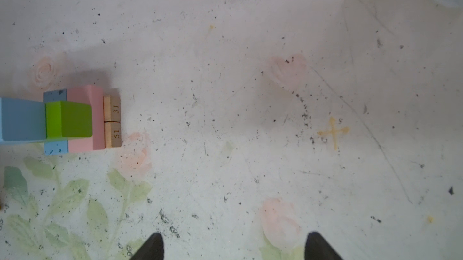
Prompt: If a laser pointer held at the light blue cube at (6, 125) put its dot on the pink brick at (97, 118), in which direction across the image was it shining, left or right?
Response: Right.

Prompt: Is the horizontal gap from the light blue cube at (6, 125) to the right edge bigger than half the image width?
Response: Yes.

Prompt: If the pink brick at (97, 118) were shoved to the left across the picture, would it head toward the middle or the edge?
Response: The edge.

